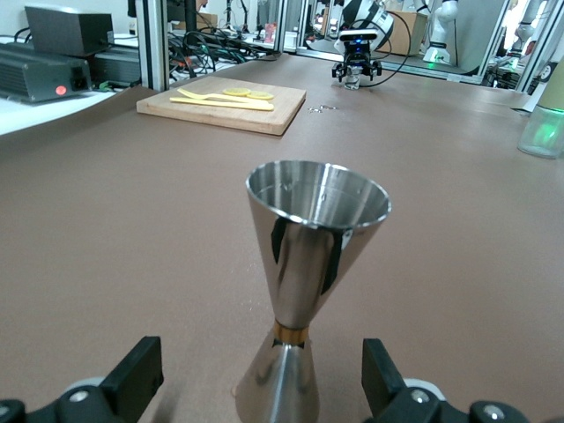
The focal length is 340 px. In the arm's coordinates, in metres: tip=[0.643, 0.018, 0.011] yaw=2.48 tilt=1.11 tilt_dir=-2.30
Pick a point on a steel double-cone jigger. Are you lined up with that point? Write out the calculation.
Steel double-cone jigger: pixel (310, 263)
Going straight down, the gripper lands at: (263, 344)
Gap right in the picture ≈ 0.011 m
Gap up in the picture ≈ -0.022 m (measured in the arm's xy plane; from this camera angle, the point appears above the landing spot)
Picture right, in the arm's axes = (cos(yaw), sin(yaw)) = (cos(2.48), sin(2.48)) = (-0.789, 0.614)
Picture up, in the arm's axes = (-sin(yaw), cos(yaw)) = (-0.614, -0.789)
Move = gap right × picture right + gap up × picture up = 0.011 × (-0.789, 0.614) + (-0.022) × (-0.614, -0.789) = (0.005, 0.024) m
New position = tip + move = (0.643, 0.018) + (0.005, 0.024) = (0.648, 0.042) m
Length of the move = √(0.005² + 0.024²) = 0.025 m
Lined up (within 0.02 m)? 0.025 ≥ 0.02, so no
